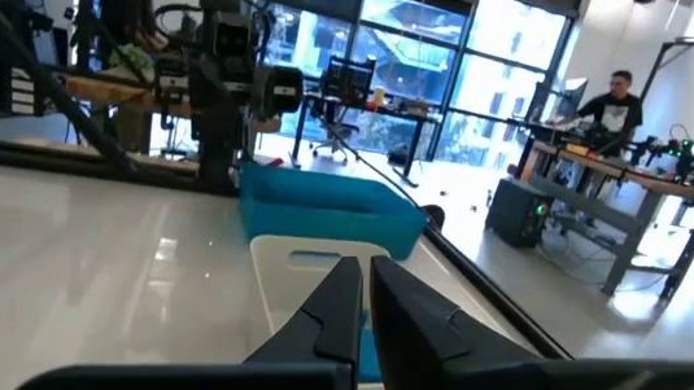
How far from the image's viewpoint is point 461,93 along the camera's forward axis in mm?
4781

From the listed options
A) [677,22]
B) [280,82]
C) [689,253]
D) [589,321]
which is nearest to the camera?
[280,82]

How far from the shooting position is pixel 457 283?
22.52 inches

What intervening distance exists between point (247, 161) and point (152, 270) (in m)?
0.32

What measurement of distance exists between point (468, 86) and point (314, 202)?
14.655ft

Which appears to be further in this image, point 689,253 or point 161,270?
point 689,253

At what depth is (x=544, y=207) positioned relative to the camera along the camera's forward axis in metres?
3.34

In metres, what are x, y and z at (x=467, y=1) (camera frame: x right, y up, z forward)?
(1.260, 2.024, 4.520)

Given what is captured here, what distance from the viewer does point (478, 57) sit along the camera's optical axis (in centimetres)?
470.1

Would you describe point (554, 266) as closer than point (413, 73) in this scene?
Yes

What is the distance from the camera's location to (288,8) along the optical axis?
13.617 feet

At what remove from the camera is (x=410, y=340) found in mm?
73

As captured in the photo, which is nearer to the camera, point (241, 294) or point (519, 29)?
point (241, 294)

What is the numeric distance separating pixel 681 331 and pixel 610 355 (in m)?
0.84

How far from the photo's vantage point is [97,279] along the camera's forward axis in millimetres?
391

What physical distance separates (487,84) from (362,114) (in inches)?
59.79

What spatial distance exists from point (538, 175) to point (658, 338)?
1650mm

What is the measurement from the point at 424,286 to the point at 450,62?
4924mm

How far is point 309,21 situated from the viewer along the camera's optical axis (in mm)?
4231

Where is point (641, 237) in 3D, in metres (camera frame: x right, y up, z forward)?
(1.982, -0.290, 2.888)

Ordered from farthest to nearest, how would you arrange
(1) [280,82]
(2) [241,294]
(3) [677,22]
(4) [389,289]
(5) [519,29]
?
(5) [519,29], (3) [677,22], (1) [280,82], (2) [241,294], (4) [389,289]

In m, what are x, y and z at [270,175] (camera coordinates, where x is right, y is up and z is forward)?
(-0.122, 0.031, 0.672)

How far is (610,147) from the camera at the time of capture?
3.31 meters
